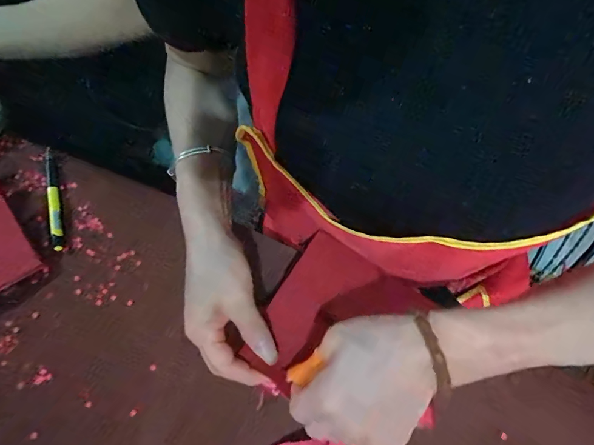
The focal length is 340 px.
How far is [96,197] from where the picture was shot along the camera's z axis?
37.3 cm

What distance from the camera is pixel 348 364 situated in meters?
0.215

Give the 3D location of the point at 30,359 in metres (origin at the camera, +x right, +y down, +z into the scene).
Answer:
(-0.246, 0.126, 0.312)

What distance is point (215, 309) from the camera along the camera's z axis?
0.248 m

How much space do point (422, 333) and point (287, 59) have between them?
0.173 m

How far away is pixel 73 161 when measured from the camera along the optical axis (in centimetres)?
38.3

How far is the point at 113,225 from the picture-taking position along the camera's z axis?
363 mm

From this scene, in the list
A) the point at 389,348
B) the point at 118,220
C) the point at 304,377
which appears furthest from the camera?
the point at 118,220

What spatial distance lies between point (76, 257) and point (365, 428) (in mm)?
314

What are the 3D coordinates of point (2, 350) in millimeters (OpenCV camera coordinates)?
(-274, 119, 315)

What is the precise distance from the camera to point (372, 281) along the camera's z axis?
0.299 meters

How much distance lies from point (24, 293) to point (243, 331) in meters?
0.245

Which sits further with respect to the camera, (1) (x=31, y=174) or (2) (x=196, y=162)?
(1) (x=31, y=174)

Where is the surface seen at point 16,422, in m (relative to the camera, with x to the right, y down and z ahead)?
(-0.244, 0.174, 0.295)

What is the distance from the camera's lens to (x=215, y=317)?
24.7 cm

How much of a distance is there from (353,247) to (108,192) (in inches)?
10.77

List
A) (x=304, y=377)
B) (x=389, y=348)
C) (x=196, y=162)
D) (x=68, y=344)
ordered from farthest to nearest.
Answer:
(x=68, y=344) > (x=196, y=162) > (x=304, y=377) > (x=389, y=348)

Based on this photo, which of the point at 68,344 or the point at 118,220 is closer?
the point at 68,344

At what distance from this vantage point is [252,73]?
0.180 m

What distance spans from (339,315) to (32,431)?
11.22 inches

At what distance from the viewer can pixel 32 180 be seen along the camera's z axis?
382 mm

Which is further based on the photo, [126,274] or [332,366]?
[126,274]

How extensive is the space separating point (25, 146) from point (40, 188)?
3.70 inches
